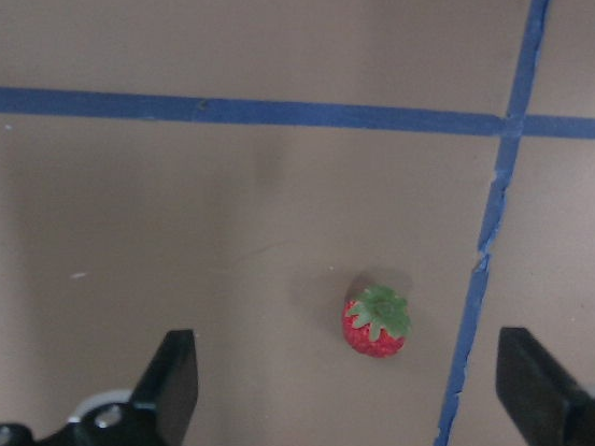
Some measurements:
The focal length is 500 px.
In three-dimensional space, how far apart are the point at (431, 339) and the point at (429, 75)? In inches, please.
As the crow flies, the point at (431, 339) to the point at (429, 75) is 5.2 inches.
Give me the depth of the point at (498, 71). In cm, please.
From where the picture was taken, the point at (498, 71) is about 21.5 centimetres away.
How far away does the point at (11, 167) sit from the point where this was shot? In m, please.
The camera is separated from the point at (11, 167) by 0.199 metres.
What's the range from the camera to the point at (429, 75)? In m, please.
The z-distance from the camera to the point at (429, 75) is 0.211 metres.
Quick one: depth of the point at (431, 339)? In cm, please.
From the lens, the point at (431, 339) is about 26.0 centimetres away.
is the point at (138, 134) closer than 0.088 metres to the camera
no
